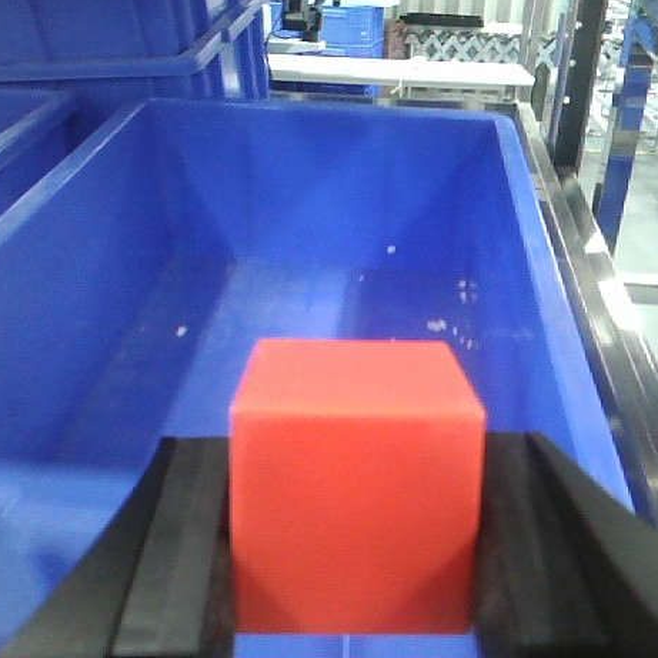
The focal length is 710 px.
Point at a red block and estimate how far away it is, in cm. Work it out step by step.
Pixel: (357, 480)
Endpoints: (230, 487), (481, 487)
Span in the image = 481 - 230 = 251 px
Actual span: about 3.4 cm
Depth = focal length * actual span / span in the image = 710 * 3.4 / 251 = 9.6 cm
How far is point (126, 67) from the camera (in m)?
0.654
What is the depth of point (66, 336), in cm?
52.9
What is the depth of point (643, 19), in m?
0.912
